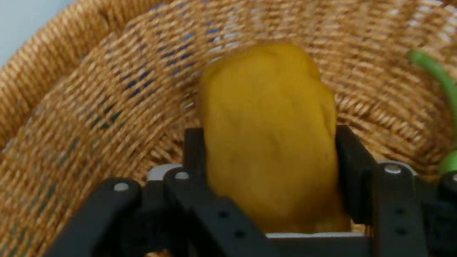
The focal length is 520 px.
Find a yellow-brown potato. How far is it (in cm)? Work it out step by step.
Pixel: (269, 122)
Endpoints: (206, 149), (334, 133)
Size in pixels = √((334 - 206)² + (149 - 133)²) = 129 px
Real size ≈ 4.3 cm
Distance from the camera = focal length × real size / size in pixels = 520 × 4.3 / 129 = 17.3 cm
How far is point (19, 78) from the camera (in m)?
0.20
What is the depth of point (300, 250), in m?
0.11
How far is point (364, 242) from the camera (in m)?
0.12
